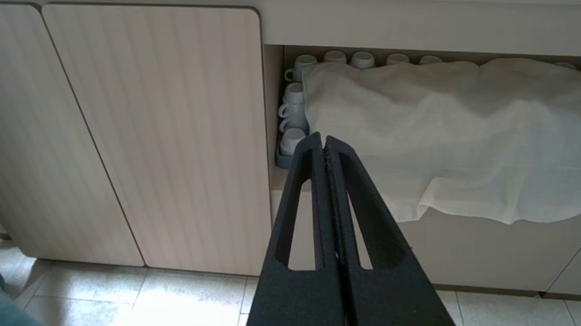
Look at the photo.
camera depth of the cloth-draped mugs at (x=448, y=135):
95.2 cm
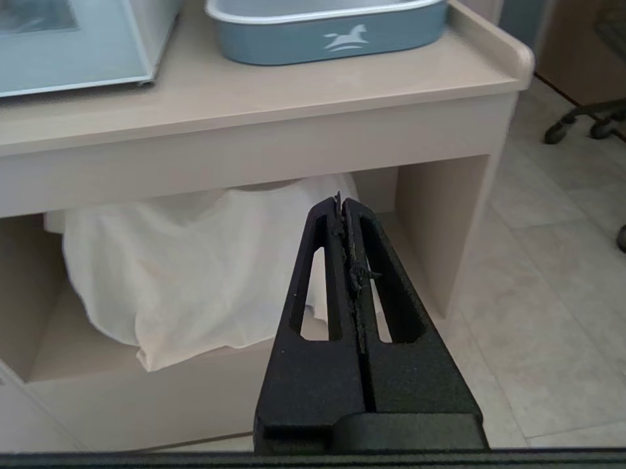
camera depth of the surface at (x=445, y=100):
50.6 cm
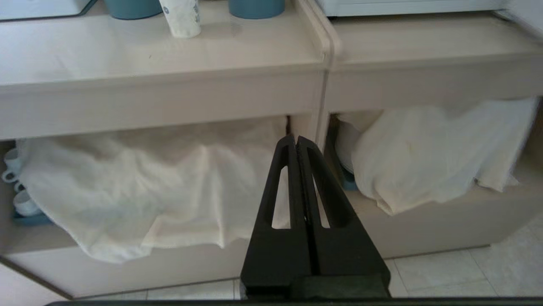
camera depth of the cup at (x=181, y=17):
46.9 cm
